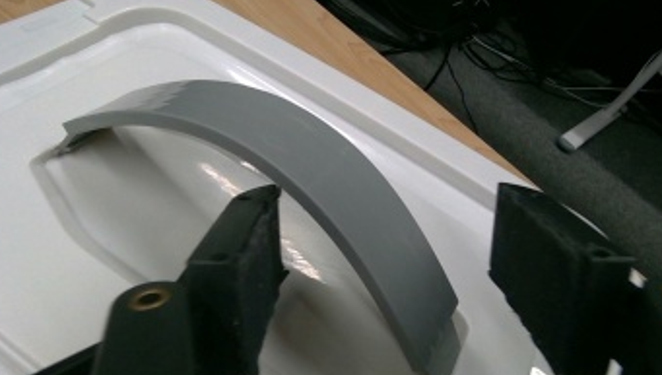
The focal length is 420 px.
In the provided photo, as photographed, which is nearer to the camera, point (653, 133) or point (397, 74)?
point (397, 74)

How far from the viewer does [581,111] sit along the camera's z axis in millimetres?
1679

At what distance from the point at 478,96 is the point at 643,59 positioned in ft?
2.230

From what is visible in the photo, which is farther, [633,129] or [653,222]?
[633,129]

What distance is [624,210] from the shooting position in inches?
54.38

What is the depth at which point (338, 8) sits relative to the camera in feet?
5.271

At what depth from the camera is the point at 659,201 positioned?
145.2 cm

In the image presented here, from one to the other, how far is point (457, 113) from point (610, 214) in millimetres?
609

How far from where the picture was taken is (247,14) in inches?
16.04

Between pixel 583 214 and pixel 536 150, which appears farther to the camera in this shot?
pixel 536 150

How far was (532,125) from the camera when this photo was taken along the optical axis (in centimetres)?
154.8

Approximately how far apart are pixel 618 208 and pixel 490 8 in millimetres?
967

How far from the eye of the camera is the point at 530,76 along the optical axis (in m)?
1.739

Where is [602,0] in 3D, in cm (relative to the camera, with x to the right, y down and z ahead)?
(92.2, -63.3, 137.5)

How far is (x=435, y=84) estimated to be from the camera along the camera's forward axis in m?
1.558

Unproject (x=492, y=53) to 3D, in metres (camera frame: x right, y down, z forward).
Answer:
(0.696, -0.579, 1.782)

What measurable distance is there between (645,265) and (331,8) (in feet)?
4.498
